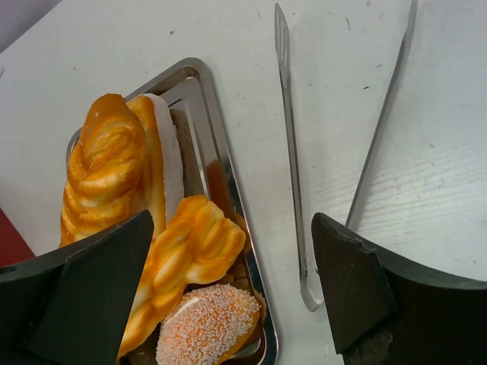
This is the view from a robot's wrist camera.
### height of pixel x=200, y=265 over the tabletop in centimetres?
3.8 cm

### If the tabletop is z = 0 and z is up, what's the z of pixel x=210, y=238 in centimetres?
4.0 cm

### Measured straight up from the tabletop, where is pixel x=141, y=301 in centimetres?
6.4 cm

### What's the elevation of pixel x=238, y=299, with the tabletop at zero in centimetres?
2.9 cm

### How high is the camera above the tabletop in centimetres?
26.0 cm

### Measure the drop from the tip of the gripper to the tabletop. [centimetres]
13.0 cm

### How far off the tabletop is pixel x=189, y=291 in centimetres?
3.5 cm

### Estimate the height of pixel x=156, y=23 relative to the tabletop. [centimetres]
0.0 cm

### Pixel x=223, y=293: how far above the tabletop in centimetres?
3.3 cm

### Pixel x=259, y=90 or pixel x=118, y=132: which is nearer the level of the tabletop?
pixel x=259, y=90

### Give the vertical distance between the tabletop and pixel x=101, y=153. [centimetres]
11.1 cm

